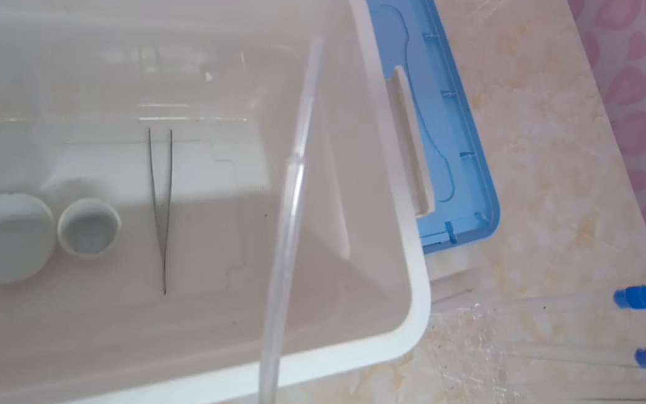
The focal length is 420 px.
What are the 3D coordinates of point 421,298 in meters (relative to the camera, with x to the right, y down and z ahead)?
(0.053, 0.051, 0.246)

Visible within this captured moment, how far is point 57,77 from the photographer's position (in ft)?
0.956

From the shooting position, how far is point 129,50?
286 mm

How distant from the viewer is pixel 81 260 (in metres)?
0.318

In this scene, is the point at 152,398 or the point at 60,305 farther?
the point at 60,305

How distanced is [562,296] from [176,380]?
501 millimetres

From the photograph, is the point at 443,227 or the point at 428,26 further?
the point at 428,26

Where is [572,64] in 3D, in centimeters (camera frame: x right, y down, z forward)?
(35.8, -18.9, 66.7)

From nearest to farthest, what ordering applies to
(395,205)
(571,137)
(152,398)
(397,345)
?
1. (152,398)
2. (397,345)
3. (395,205)
4. (571,137)

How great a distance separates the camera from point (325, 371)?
0.697ft

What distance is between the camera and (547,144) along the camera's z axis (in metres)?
0.599

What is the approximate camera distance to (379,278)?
26.8 cm

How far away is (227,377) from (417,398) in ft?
0.953

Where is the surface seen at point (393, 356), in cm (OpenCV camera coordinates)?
(3.6, 7.7, 23.1)

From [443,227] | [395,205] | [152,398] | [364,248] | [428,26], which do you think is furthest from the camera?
[428,26]

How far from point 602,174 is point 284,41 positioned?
51.5cm

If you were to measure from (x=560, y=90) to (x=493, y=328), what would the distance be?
1.138 ft

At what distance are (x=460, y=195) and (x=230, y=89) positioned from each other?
0.951ft

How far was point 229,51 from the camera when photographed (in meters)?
0.318

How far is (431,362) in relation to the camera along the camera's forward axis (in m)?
0.442

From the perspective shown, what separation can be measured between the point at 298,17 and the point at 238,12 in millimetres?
45

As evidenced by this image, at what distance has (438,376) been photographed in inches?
17.40
